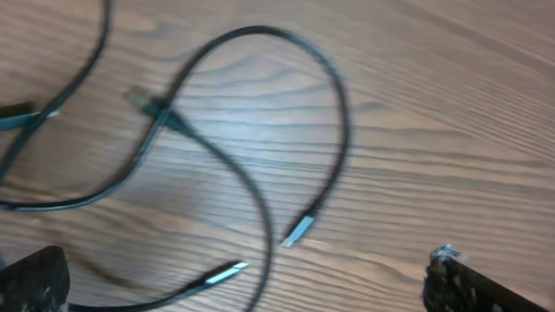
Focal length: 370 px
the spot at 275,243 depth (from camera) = 270 mm
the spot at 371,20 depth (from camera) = 297 mm
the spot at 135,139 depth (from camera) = 234 mm
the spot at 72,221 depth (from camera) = 222 mm
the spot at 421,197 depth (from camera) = 315 mm
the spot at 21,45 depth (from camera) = 210 mm
